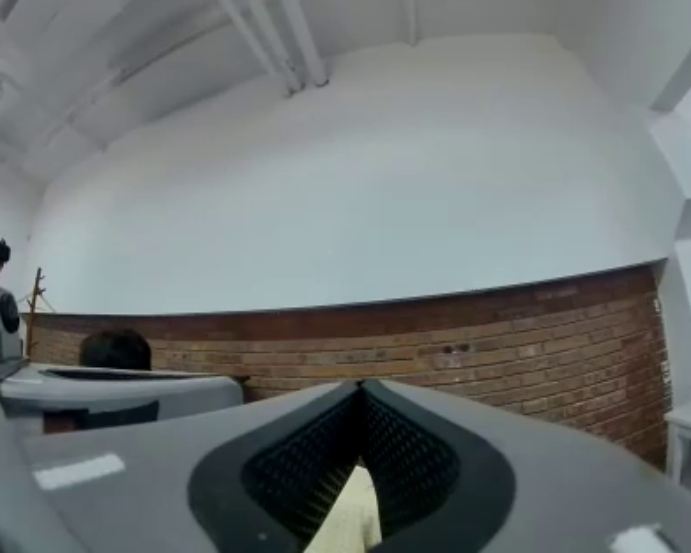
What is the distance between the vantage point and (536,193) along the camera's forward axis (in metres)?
0.99

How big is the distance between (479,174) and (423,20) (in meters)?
1.17

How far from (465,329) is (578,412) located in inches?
26.31

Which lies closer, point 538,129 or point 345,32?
point 538,129

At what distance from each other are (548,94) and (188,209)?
2.22m

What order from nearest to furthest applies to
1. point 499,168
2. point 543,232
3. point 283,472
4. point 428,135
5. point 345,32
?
point 283,472, point 543,232, point 499,168, point 428,135, point 345,32

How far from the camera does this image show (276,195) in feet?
4.33

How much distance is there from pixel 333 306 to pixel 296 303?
167 millimetres

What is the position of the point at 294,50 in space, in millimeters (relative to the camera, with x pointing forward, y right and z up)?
(1360, -352, 1435)

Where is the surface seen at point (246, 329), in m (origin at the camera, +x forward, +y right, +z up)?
(1.358, -0.515, -0.280)

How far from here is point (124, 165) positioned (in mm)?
1831

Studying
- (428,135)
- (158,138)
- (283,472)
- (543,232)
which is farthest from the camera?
(158,138)

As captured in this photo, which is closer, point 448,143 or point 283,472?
point 283,472

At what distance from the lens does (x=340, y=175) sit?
1.25 m

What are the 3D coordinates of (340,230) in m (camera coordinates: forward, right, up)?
(1.190, -0.025, 0.207)

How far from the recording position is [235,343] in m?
1.36

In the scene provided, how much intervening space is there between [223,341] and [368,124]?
4.599 ft

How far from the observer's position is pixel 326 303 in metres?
1.14

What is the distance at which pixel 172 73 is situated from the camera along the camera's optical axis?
1.48 m

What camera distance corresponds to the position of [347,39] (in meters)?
1.38

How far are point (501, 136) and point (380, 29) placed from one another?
1.09 metres

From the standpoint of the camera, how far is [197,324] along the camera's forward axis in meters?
1.45

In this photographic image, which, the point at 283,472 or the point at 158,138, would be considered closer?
the point at 283,472
